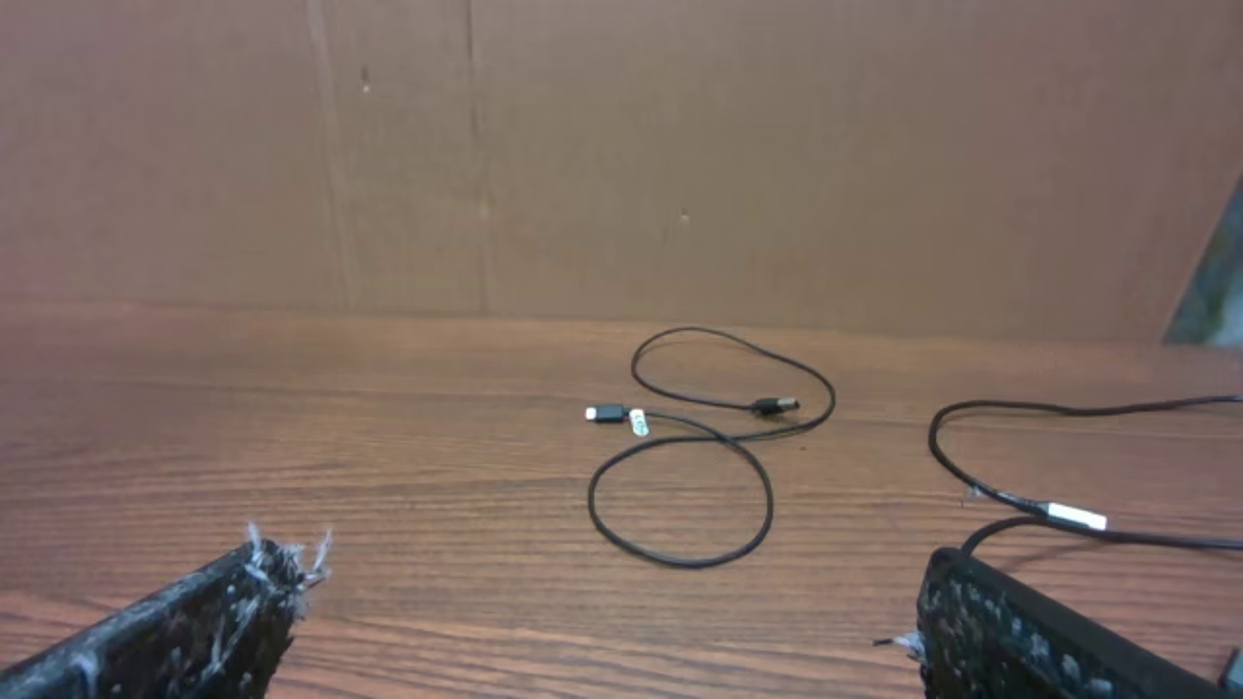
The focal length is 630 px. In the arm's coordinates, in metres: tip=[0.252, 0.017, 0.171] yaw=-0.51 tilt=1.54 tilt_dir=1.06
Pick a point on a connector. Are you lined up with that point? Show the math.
Connector: pixel (770, 406)
Spot straight below the gripper: below the image
Error right in the image ≈ 0.114 m
Error up in the image ≈ 0.333 m
Image right, in the arm's axes = (cos(yaw), sin(yaw)) = (cos(-0.51), sin(-0.51)) = (0.873, -0.488)
Image up, in the arm's axes = (-sin(yaw), cos(yaw)) = (0.488, 0.873)
Move = error right · image right + error up · image up = 0.114 · (0.873, -0.488) + 0.333 · (0.488, 0.873) = (0.262, 0.235) m
New position = tip + move = (0.252, 0.017) + (0.262, 0.235) = (0.514, 0.252) m
Length of the move = √(0.262² + 0.235²) = 0.352 m
Lined up (within 0.02 m)? 0.352 ≥ 0.02, so no
